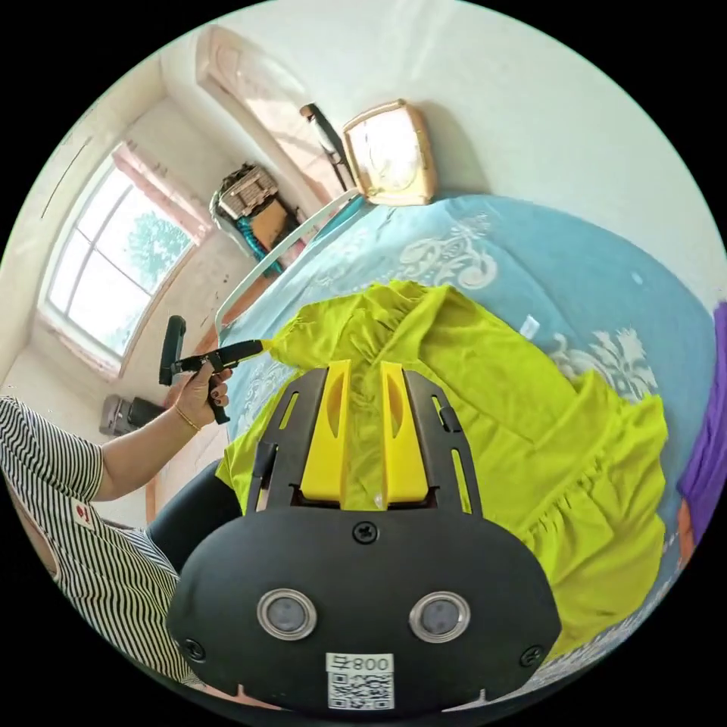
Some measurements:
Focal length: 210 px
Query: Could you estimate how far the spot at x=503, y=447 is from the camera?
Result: 25.3 centimetres
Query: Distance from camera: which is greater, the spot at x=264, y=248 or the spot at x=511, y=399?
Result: the spot at x=264, y=248
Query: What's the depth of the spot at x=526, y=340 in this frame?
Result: 29.3 centimetres
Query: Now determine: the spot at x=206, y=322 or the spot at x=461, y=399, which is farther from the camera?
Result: the spot at x=206, y=322
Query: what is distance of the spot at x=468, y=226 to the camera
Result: 49.8 centimetres
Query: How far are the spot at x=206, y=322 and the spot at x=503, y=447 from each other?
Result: 411.2 centimetres
